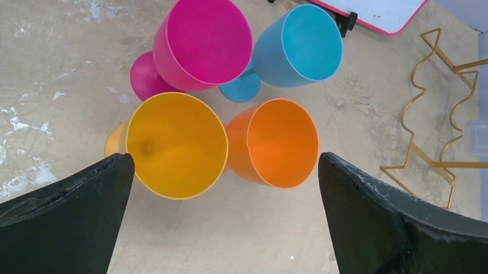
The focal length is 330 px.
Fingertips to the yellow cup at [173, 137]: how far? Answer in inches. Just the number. 7.7
